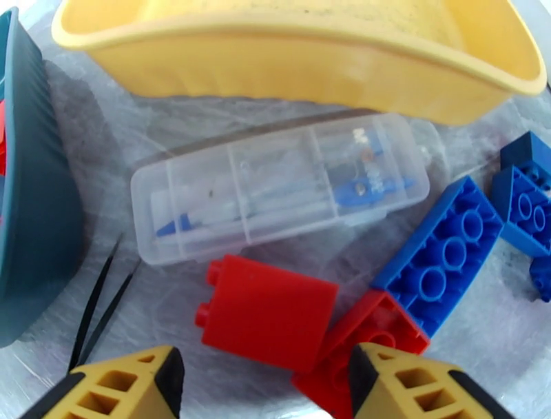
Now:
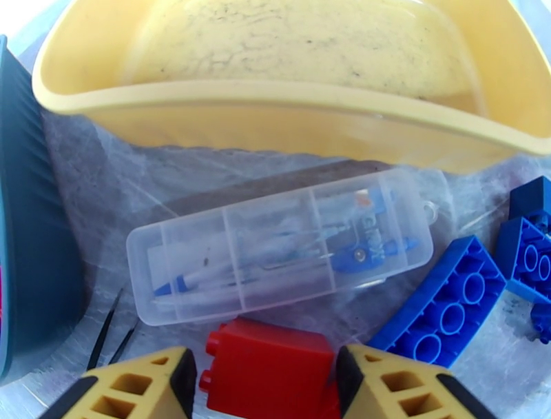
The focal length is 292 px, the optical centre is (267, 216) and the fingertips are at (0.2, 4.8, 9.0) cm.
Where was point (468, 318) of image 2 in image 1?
[469, 257]
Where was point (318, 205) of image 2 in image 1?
[319, 142]
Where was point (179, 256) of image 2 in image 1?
[184, 193]
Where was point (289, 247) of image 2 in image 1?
[292, 181]
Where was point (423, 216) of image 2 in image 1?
[418, 158]
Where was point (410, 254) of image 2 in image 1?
[408, 191]
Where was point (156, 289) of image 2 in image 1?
[159, 229]
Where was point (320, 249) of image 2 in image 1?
[322, 182]
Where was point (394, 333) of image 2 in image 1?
[398, 267]
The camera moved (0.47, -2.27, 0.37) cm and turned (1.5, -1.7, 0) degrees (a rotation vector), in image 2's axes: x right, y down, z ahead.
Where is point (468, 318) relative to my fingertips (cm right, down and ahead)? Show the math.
Same point in image 1: (469, 257)
Lens distortion: too large to triangulate
Estimated depth: about 9.3 cm
Right of the camera: about 8.5 cm
Down from the camera: about 4.3 cm
Offset = (right, down, depth) - fingertips = (8.5, 4.3, 9.3) - (0.2, 4.8, 9.0) = (8.3, -0.5, 0.3) cm
Between the fingers? no
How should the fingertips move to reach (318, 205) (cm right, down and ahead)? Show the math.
Same point in image 1: (319, 142)
Lens distortion: small
With the camera's turn undone = (319, 142) rotated by (-1.5, 1.7, 0) degrees = (328, 150)
Shift in y = 150 - 205 = -55 px
Pixels from centre = 150 - 216 = -66 px
Depth = (focal length * move down - pixels from centre * move ahead) / shift = (292 * (-2.27) - (-66) * 0.37) / (-55) = (-662.84 - (-24.42)) / (-55) = -638.42 / (-55) = 11.6 cm
Right of the camera = (x - centre x) * depth / focal length = (318 - 267) * 11.6 / 292 = 2.0 cm
Down from the camera = (y - centre y) * depth / focal length = (205 - 216) * 11.6 / 292 = -0.4 cm
Offset = (right, down, depth) - fingertips = (2.0, -0.4, 11.6) - (0.2, 4.8, 9.0) = (1.8, -5.2, 2.6) cm
Between the fingers? no
